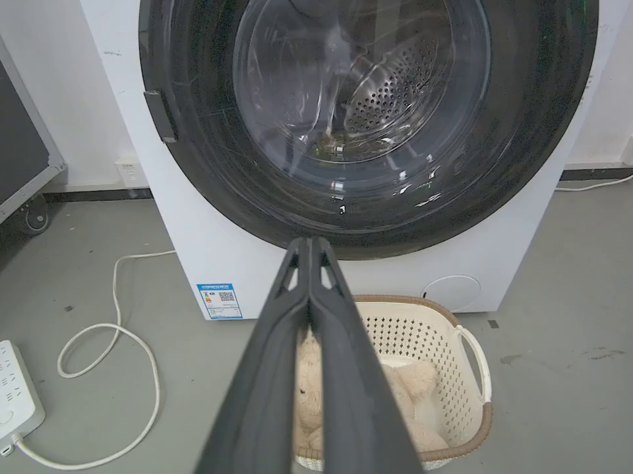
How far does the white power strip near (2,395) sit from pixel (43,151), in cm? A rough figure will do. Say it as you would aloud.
seventy-four centimetres
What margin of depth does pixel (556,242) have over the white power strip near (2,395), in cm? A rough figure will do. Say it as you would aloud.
twenty-six centimetres
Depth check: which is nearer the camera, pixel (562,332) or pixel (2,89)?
pixel (562,332)
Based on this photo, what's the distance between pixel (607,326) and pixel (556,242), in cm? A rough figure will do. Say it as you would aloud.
twenty-seven centimetres
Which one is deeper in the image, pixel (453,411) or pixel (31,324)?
pixel (31,324)
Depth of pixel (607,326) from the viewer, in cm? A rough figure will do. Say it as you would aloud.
sixty-four centimetres
